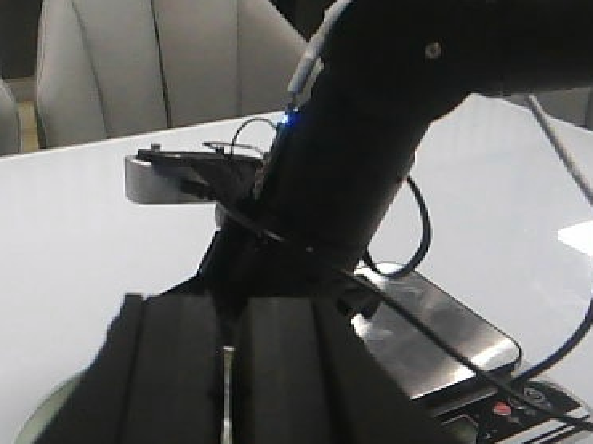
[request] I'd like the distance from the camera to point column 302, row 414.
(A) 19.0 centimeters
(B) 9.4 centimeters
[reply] B
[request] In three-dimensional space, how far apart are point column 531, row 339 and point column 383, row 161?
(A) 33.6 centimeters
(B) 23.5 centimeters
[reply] A
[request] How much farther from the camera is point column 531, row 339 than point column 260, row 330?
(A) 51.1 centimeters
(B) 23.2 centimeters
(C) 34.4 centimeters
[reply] A
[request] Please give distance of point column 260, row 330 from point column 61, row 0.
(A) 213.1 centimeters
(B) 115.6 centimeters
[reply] B
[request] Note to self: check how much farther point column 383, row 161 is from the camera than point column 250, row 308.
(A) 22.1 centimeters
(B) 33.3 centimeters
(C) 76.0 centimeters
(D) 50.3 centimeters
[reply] A
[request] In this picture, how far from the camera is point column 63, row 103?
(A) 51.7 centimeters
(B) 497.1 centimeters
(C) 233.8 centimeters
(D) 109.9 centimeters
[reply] D
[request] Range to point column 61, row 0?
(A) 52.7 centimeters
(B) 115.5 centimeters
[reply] B
